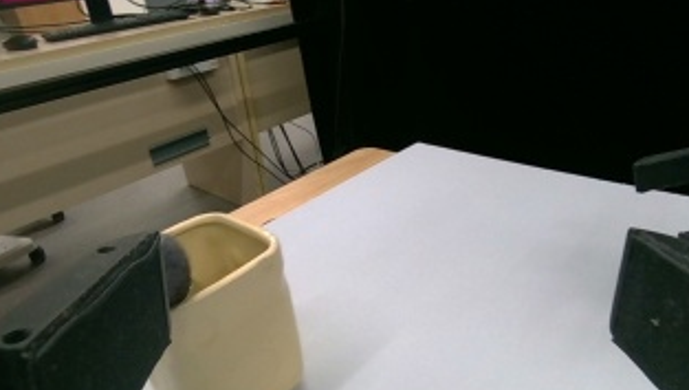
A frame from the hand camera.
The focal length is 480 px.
Query: Is the cup seen at 227,331 nearer the camera than the wooden desk seen at 93,122 is? (yes/no)
Result: yes
Query: From the camera, how far is the point at 379,355? Give it in centimetres. No need to be exact. Reply in plain English.
Result: The camera sees the point at 379,355 at a depth of 33 centimetres.
Query: Tell me how far into the scene the point at 238,358 sits, measured from the camera. Give it in centimetres. No need to be exact. Reply in plain English.
Result: The distance from the camera to the point at 238,358 comes out to 26 centimetres.
Query: Measure the straight-line distance from the wooden desk seen at 93,122 to the cup seen at 227,331. Give it in centimetres. No need to be exact. Reply in plain English.
Result: The actual distance between the wooden desk seen at 93,122 and the cup seen at 227,331 is close to 131 centimetres.
Query: Depth order question: does the point at 82,388 come after the point at 139,217 going away from the camera? (yes/no)
Result: no
Query: Of the two, the point at 348,146 and the point at 20,358, which one is farther back? Reply in plain English.
Result: Given the point at 348,146 and the point at 20,358, the farther one from the lens is the point at 348,146.
